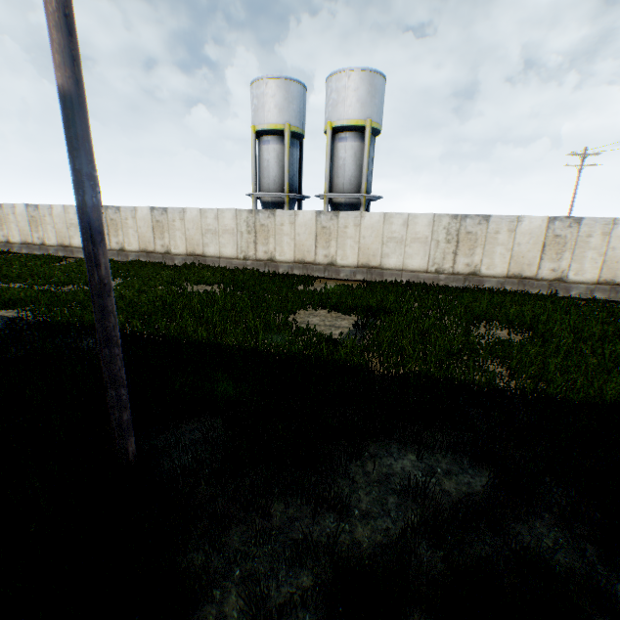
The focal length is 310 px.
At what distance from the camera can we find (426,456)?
4586 millimetres

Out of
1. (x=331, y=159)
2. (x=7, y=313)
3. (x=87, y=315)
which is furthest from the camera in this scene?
(x=331, y=159)

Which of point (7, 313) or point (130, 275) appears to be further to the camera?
point (130, 275)

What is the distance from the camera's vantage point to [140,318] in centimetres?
896

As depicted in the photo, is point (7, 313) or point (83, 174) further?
point (7, 313)

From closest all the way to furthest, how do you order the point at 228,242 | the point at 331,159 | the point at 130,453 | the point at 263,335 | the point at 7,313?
the point at 130,453 < the point at 263,335 < the point at 7,313 < the point at 228,242 < the point at 331,159

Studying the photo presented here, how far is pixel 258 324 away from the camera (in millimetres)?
8520

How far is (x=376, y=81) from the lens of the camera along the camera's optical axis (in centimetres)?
2035

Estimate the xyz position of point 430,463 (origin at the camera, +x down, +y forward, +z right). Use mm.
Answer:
(2167, 4457, 1711)

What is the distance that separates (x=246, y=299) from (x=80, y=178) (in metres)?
8.71

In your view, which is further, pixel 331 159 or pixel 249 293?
pixel 331 159

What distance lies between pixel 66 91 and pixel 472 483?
6174 millimetres

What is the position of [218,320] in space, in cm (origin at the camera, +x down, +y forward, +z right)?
(30, 940, -276)

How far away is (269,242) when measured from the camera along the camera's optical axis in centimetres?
1836

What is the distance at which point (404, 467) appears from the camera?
4.35m

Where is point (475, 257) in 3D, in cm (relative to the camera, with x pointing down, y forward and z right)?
(-262, 1558, 823)

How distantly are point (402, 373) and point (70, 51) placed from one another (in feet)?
22.0

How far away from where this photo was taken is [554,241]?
47.6 ft

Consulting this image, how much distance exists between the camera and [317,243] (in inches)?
693

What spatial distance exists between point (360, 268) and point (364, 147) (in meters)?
9.63

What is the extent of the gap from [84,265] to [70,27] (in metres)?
18.9

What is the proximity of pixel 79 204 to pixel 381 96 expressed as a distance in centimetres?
2347

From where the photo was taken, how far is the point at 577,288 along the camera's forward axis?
1471 centimetres
